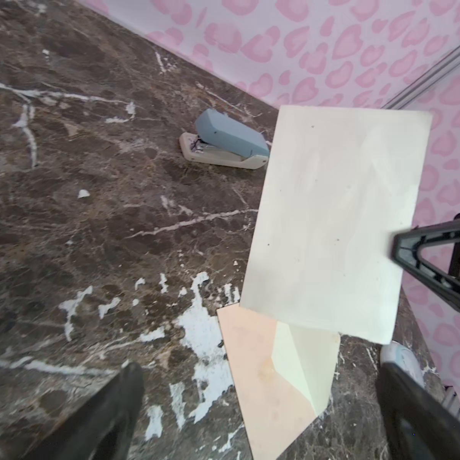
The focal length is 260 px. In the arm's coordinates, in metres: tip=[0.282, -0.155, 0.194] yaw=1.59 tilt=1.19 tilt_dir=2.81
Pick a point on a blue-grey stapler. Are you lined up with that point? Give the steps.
Blue-grey stapler: pixel (227, 144)
Going straight down, the gripper lands at: (110, 401)
Error right in the image: about 0.058 m
Error up in the image: about 0.295 m
Image right, in the arm's axes = (cos(yaw), sin(yaw)) = (cos(1.59), sin(1.59)) = (-0.019, 1.000)
Image up, in the arm's axes = (-sin(yaw), cos(yaw)) = (-1.000, -0.019)
Move = error right * image right + error up * image up = 0.058 * (-0.019, 1.000) + 0.295 * (-1.000, -0.019) = (-0.296, 0.052) m
New position = tip + move = (0.282, -0.155) + (-0.296, 0.052) = (-0.014, -0.103) m
Distance to move = sqrt((-0.296)^2 + 0.052^2) = 0.301 m
Lined up (within 0.02 m)? 0.301 >= 0.02, so no
